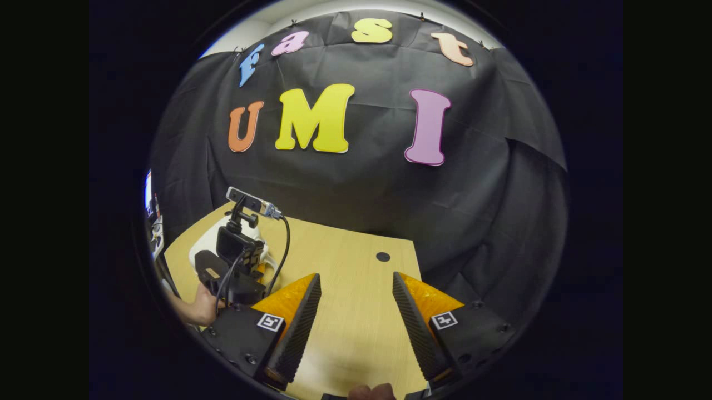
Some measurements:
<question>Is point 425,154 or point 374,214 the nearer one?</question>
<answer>point 425,154</answer>
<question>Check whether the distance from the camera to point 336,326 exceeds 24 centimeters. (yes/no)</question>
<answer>Yes.</answer>
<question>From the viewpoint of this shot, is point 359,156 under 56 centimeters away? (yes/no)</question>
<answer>No.</answer>
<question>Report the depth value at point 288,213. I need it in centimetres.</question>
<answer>90.2</answer>
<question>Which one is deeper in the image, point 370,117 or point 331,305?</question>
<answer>point 370,117</answer>
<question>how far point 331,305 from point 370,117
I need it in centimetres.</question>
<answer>76.6</answer>
